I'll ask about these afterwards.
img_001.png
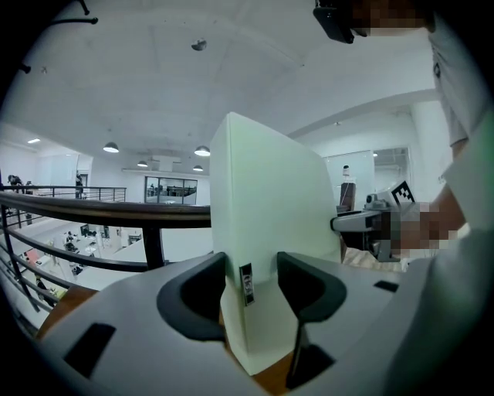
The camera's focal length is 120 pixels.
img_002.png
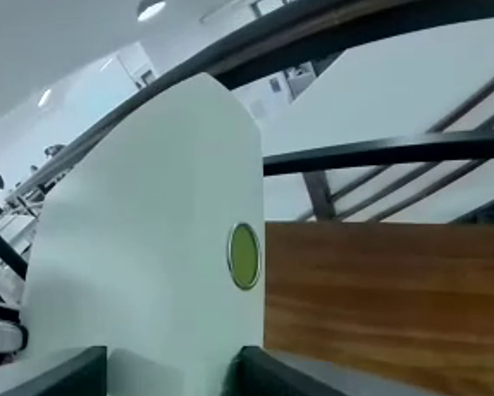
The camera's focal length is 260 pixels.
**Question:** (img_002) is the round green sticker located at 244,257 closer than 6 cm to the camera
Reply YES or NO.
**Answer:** NO

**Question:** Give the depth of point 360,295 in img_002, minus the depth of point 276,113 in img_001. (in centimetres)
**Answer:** -183.1 cm

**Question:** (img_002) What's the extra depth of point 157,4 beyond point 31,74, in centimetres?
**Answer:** Around 66.2 cm

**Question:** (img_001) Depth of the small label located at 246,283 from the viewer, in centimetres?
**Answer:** Around 8.1 cm

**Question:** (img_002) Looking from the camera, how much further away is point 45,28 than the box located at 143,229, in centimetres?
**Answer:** Around 275.2 cm

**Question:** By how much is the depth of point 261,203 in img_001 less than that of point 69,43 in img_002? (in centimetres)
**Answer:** 326.4 cm

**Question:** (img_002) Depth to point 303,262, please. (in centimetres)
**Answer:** Around 35.7 cm

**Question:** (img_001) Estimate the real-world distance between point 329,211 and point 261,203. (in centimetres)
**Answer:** Around 12.3 cm

